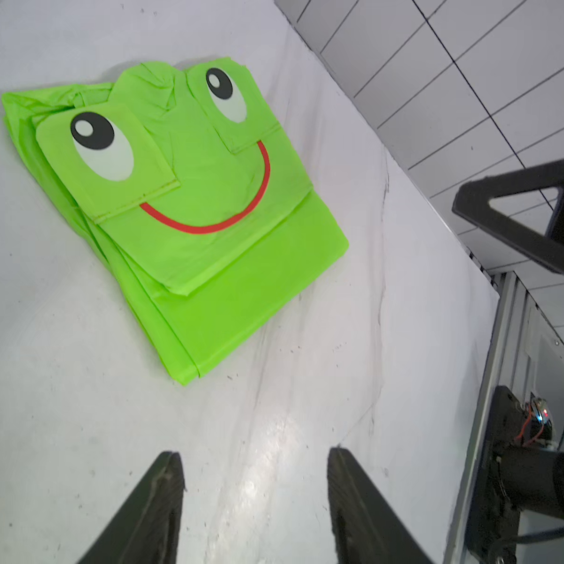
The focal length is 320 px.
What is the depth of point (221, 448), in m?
0.24
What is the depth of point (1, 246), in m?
0.21
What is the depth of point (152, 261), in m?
0.24
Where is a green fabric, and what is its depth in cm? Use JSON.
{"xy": [194, 161], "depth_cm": 27.9}
